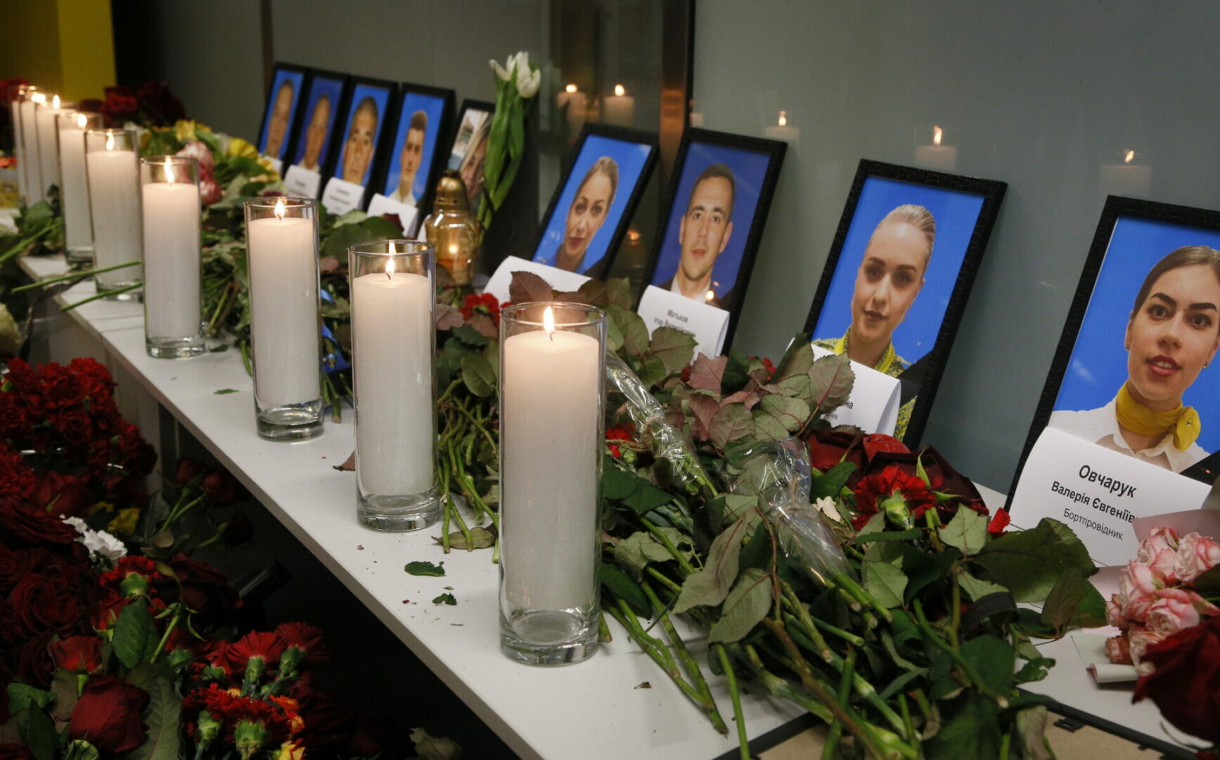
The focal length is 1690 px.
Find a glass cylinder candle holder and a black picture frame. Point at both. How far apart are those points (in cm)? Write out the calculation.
Glass cylinder candle holder: at (549, 480), depth: about 127.1 cm
Black picture frame: at (959, 291), depth: about 163.9 cm
Offset in the image plane: about 41.7 cm
Depth offset = 163.9 - 127.1 = 36.8 cm
Total distance = sqrt(offset in the image plane^2 + depth offset^2) = sqrt(41.7^2 + 36.8^2) = 55.6 cm
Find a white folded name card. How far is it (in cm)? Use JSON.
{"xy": [1097, 494], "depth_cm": 147.6}
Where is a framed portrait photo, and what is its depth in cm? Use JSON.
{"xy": [903, 275], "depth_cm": 170.0}
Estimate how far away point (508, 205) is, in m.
2.463
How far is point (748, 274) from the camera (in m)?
1.886
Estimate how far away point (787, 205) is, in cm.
189.6
